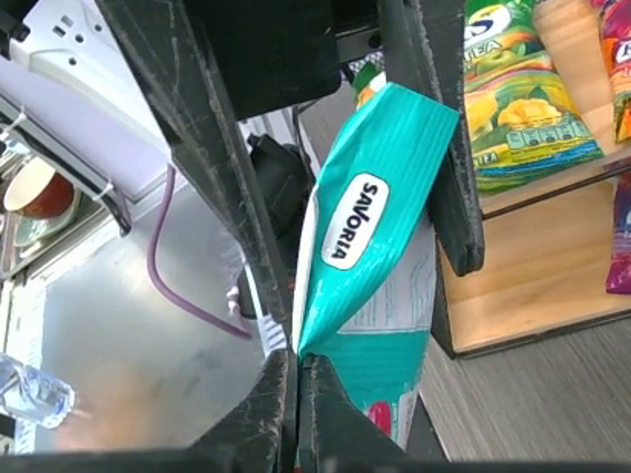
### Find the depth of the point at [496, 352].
Maybe 46.3 cm.

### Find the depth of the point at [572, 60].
Maybe 36.5 cm.

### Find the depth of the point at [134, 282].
Maybe 78.0 cm.

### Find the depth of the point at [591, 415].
Maybe 40.0 cm.

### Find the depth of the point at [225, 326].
Maybe 63.5 cm.

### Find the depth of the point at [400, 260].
Maybe 14.9 cm.

